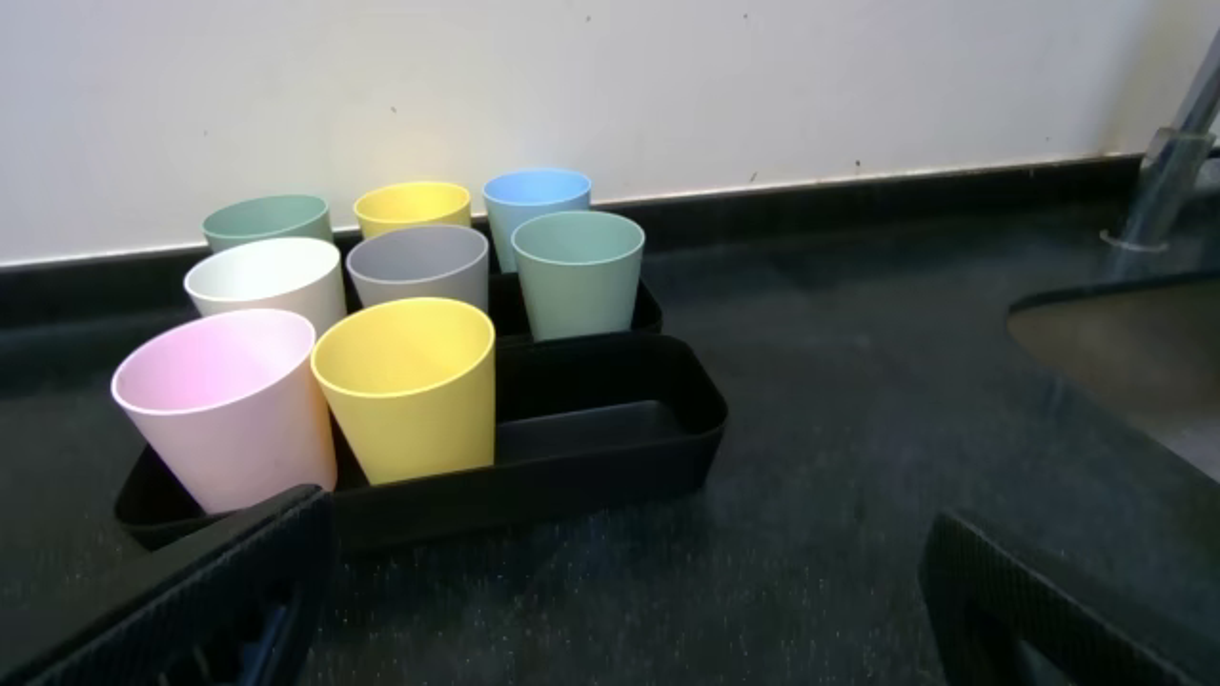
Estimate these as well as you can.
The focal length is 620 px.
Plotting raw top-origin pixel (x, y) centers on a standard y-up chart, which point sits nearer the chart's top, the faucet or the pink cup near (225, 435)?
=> the pink cup
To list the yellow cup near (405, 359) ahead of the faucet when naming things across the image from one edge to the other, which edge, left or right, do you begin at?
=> left
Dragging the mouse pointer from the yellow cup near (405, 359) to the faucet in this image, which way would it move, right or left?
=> right
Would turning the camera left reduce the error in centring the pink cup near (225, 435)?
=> yes
